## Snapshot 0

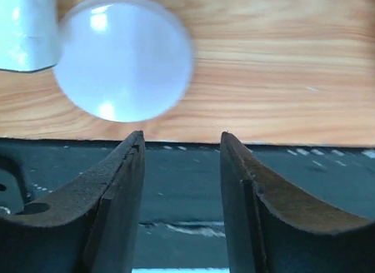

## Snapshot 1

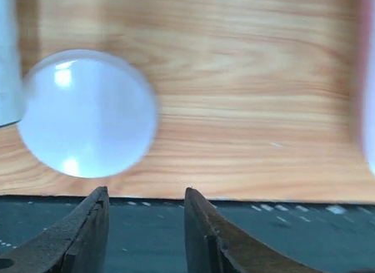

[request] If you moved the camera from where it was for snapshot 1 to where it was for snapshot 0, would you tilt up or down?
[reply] Down.
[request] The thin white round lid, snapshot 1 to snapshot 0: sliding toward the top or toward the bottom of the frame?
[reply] Toward the top.
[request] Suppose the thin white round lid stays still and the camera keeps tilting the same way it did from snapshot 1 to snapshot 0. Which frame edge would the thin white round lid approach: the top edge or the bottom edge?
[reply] The top edge.
